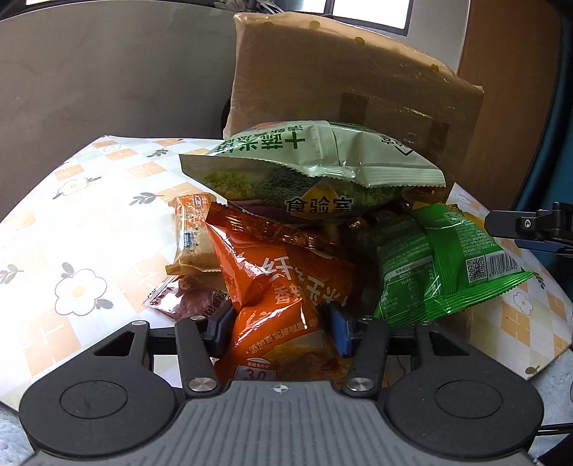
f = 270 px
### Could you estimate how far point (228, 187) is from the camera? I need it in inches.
That's 4.4in.

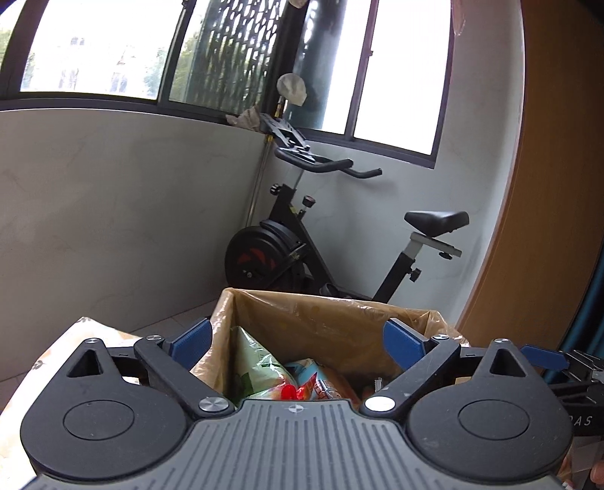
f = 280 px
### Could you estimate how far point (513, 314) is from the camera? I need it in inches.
That's 19.5in.

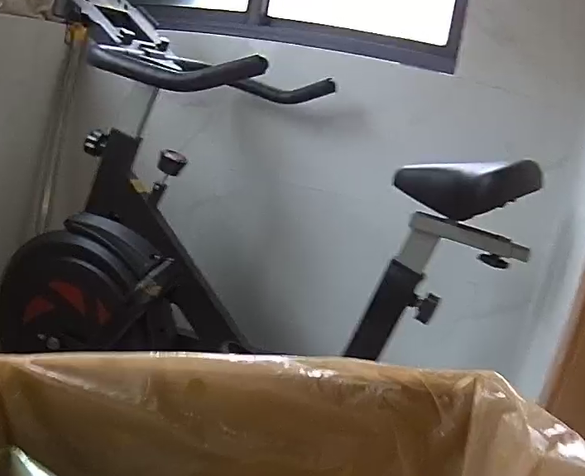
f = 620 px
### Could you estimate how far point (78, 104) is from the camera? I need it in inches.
That's 52.1in.

